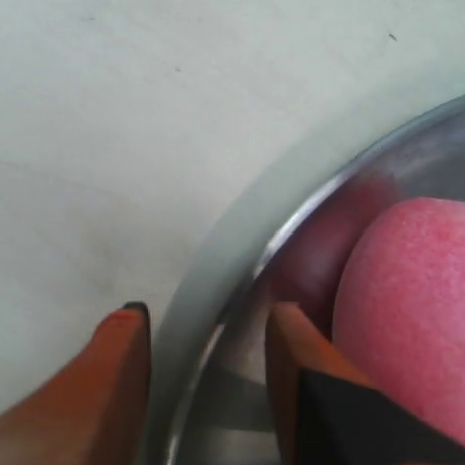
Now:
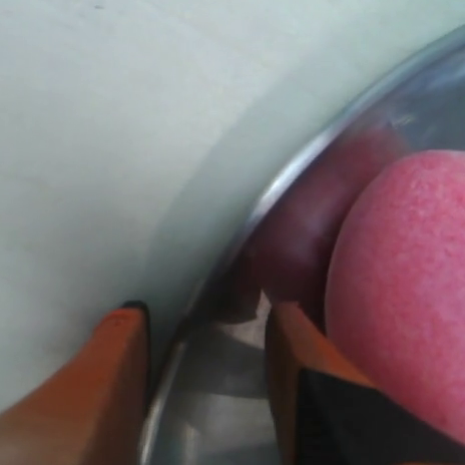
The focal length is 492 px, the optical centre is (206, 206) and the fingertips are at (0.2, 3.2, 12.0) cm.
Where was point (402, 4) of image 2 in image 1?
[409, 80]
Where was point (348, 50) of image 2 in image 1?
[364, 113]
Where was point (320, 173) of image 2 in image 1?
[331, 211]
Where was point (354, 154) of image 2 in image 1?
[361, 198]
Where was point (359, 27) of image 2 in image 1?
[374, 95]
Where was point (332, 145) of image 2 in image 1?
[342, 188]
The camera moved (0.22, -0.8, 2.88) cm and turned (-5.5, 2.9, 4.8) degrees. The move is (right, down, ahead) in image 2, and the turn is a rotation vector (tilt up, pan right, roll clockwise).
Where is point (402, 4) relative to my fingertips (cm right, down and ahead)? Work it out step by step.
Same point in image 1: (409, 80)
Lens distortion: small
Without the rotation = (409, 80) rotated by (5.5, -2.9, -4.8) degrees = (373, 15)
Disparity in x = 373 − 402 = -29 px
Pixels from centre = 373 − 206 = 167 px
Depth = (focal length × move right − pixels from centre × move ahead) / disparity = (492 × 0.22 − 167 × 2.88) / (-29) = (108.24 − 480.96) / (-29) = -372.72 / (-29) = 12.9 cm
Right of the camera = (x − centre x) × depth / focal length = (402 − 206) × 12.9 / 492 = 5.1 cm
Down from the camera = (y − centre y) × depth / focal length = (4 − 206) × 12.9 / 492 = -5.3 cm
Offset = (right, down, depth) − fingertips = (5.1, -5.3, 12.9) − (0.2, 3.2, 12.0) = (4.9, -8.5, 0.9) cm
Between the fingers? no
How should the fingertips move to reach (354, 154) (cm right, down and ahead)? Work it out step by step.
Same point in image 1: (361, 198)
Lens distortion: small
Without the rotation = (361, 198) rotated by (5.5, -2.9, -4.8) degrees = (332, 139)
Disparity in x = 332 − 354 = -22 px
Pixels from centre = 332 − 206 = 126 px
Depth = (focal length × move right − pixels from centre × move ahead) / disparity = (492 × 0.22 − 126 × 2.88) / (-22) = (108.24 − 362.88) / (-22) = -254.64 / (-22) = 11.6 cm
Right of the camera = (x − centre x) × depth / focal length = (354 − 206) × 11.6 / 492 = 3.5 cm
Down from the camera = (y − centre y) × depth / focal length = (154 − 206) × 11.6 / 492 = -1.2 cm
Offset = (right, down, depth) − fingertips = (3.5, -1.2, 11.6) − (0.2, 3.2, 12.0) = (3.3, -4.4, -0.4) cm
Between the fingers? no
